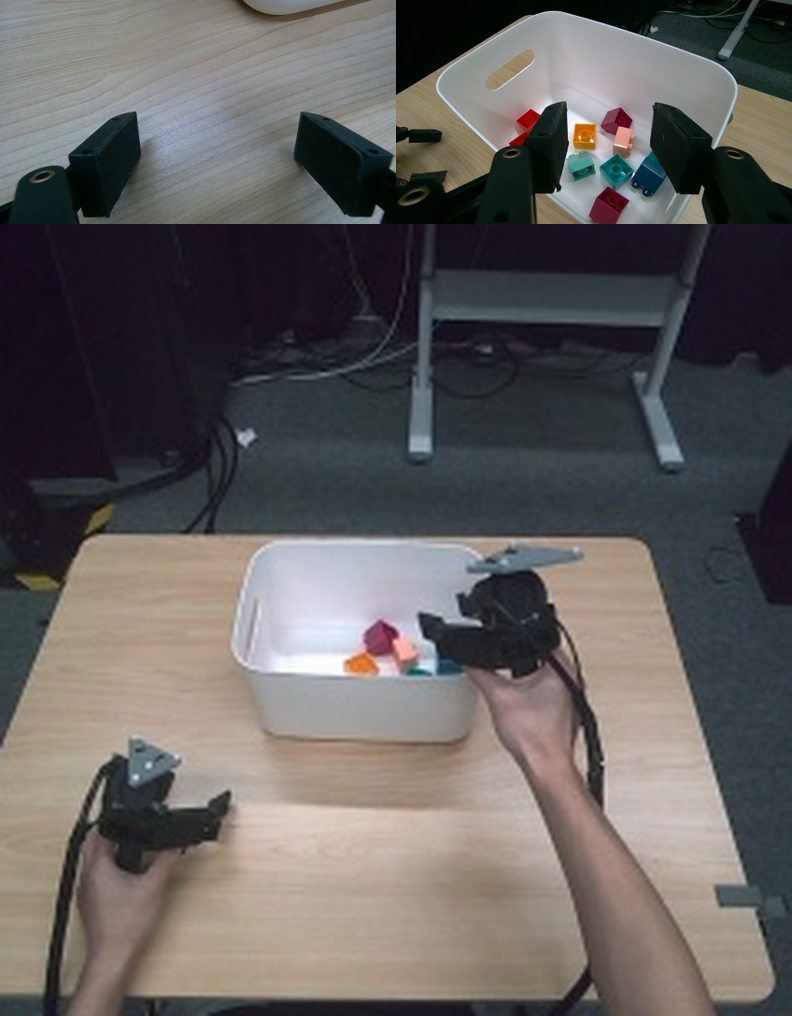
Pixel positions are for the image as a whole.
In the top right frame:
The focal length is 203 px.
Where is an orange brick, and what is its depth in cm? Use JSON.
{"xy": [585, 135], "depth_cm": 30.2}
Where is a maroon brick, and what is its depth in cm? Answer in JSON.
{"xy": [616, 120], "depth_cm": 30.2}
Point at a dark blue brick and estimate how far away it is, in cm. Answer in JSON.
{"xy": [649, 176], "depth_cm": 24.4}
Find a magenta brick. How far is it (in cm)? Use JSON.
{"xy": [609, 206], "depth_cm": 23.5}
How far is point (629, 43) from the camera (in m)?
0.238
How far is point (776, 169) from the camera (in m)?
0.269
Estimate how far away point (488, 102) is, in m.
0.276
